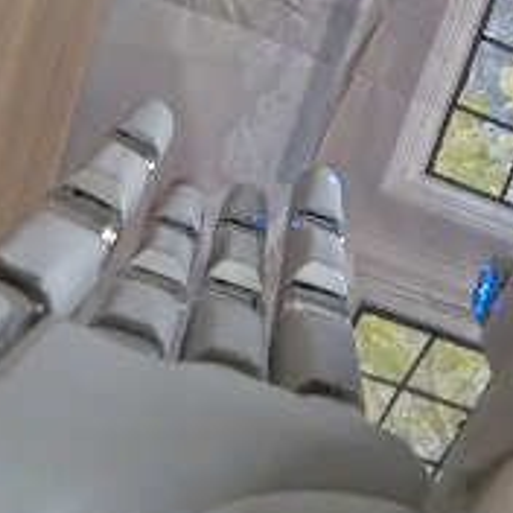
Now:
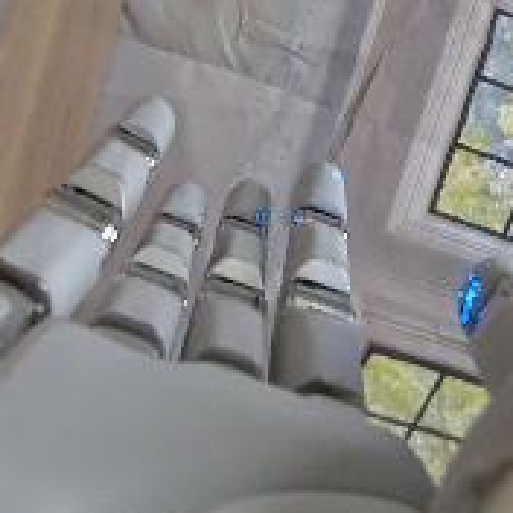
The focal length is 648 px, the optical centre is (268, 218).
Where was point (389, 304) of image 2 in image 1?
[381, 264]
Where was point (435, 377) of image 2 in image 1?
[426, 339]
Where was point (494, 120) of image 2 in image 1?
[494, 82]
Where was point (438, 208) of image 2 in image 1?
[435, 169]
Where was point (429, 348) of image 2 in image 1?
[421, 310]
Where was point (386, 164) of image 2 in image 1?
[384, 121]
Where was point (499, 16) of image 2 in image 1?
out of view
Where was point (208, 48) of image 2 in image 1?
out of view
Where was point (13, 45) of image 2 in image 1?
out of view
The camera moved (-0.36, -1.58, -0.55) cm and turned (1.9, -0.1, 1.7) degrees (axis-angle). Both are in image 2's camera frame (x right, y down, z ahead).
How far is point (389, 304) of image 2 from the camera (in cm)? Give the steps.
In image 1: (381, 264)
Lens distortion: small, but non-square pixels can throw off triangulation
Depth ≈ 54.9 cm
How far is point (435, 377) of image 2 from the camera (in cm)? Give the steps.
In image 1: (426, 339)
Lens distortion: small, but non-square pixels can throw off triangulation
Depth ≈ 56.0 cm
